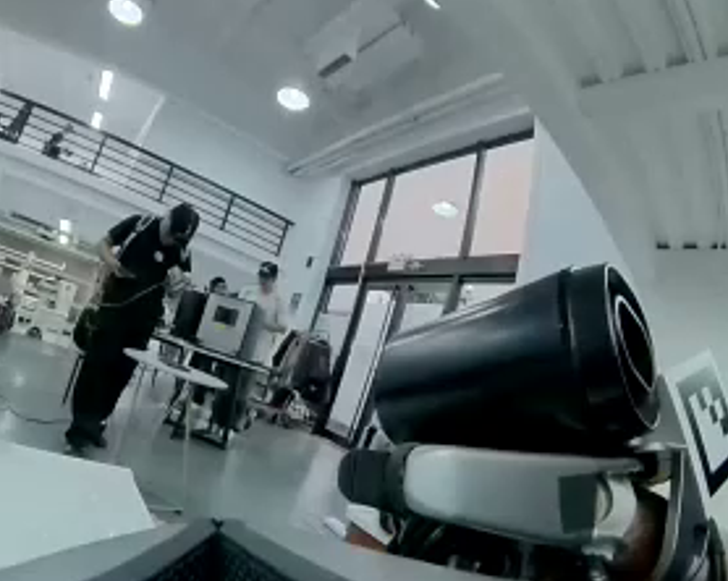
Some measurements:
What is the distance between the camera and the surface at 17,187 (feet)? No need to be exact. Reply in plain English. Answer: Close to 13 ft.
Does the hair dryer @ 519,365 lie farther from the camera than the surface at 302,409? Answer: nope
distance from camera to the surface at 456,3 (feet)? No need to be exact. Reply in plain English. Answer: The surface at 456,3 sits about 12 ft away.
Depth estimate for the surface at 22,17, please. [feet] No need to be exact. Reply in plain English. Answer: About 12 ft from the camera.
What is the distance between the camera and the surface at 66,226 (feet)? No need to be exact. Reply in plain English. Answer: 15 ft or so.
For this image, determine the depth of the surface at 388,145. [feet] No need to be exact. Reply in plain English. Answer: 19 ft from the camera.
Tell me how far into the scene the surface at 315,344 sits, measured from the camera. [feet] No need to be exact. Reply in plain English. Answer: That's 18 ft.
